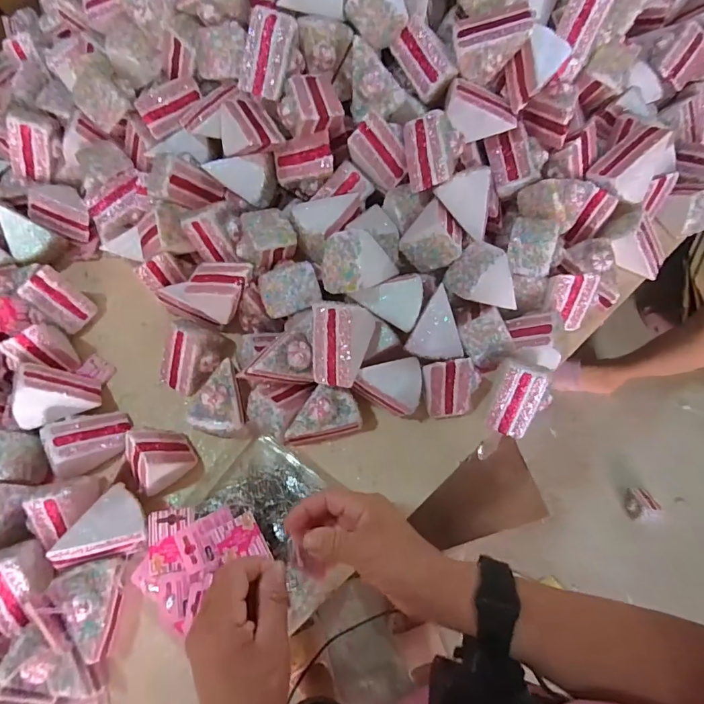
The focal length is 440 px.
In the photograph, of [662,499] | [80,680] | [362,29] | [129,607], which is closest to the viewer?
[80,680]

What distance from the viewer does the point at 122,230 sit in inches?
25.57

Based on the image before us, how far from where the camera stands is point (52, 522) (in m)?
0.49

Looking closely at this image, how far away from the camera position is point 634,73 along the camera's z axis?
28.15 inches

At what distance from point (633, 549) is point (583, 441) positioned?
332 millimetres

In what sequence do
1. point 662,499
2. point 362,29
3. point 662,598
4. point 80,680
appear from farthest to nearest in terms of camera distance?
point 662,499 > point 662,598 > point 362,29 > point 80,680

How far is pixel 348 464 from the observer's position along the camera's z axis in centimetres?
54.4

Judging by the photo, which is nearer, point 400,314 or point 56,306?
point 400,314

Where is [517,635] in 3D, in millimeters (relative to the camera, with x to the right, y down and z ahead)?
(118, 201, 315)

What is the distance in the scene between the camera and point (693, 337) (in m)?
1.21

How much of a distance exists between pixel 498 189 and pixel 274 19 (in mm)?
348

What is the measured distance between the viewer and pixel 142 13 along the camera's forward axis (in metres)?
0.60

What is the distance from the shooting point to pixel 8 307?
1.993ft

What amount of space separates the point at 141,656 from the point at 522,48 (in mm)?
823

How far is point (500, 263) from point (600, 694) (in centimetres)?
39.2

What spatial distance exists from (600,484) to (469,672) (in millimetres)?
1279

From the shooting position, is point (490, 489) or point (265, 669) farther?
point (490, 489)

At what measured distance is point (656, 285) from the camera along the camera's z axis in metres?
1.59

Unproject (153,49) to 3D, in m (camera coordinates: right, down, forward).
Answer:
(-0.285, -0.434, 0.637)

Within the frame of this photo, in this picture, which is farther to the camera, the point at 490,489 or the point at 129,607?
the point at 490,489

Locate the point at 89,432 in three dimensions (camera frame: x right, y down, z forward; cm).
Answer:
(-32.2, 9.9, 54.4)

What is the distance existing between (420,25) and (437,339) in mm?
416

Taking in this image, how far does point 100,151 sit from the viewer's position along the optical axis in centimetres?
63.0
